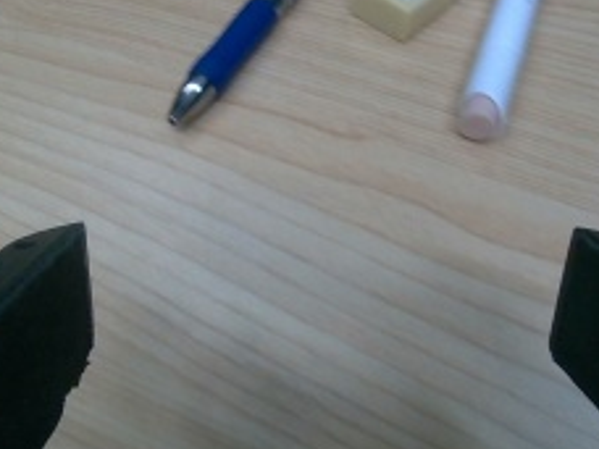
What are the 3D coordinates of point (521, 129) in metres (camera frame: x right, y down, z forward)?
(0.063, -0.027, 0.167)

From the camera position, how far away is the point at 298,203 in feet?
0.500

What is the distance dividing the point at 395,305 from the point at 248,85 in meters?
0.084

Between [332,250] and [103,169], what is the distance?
0.069 metres

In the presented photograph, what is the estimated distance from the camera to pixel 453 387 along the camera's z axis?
0.126 metres

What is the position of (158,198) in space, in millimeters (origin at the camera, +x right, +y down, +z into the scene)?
(-38, -7, 153)

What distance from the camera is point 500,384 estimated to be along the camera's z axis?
0.414 ft

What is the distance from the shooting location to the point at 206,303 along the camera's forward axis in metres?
0.136

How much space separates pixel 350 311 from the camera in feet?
0.444

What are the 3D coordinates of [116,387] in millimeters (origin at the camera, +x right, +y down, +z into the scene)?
(-41, 36, 125)

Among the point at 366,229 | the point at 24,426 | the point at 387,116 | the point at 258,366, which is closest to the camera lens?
the point at 24,426

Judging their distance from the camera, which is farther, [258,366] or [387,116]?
[387,116]

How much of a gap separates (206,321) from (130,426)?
28 mm

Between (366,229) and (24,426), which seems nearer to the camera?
(24,426)

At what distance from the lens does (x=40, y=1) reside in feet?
0.660

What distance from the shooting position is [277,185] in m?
0.156

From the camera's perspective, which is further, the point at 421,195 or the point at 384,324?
the point at 421,195

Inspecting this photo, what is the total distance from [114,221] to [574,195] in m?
0.121

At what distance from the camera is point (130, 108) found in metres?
0.171

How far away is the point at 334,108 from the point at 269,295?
0.210 ft

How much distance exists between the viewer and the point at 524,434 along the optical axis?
12.1 centimetres

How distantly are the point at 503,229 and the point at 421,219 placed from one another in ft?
0.067

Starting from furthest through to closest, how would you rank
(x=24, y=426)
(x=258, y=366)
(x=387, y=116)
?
(x=387, y=116)
(x=258, y=366)
(x=24, y=426)
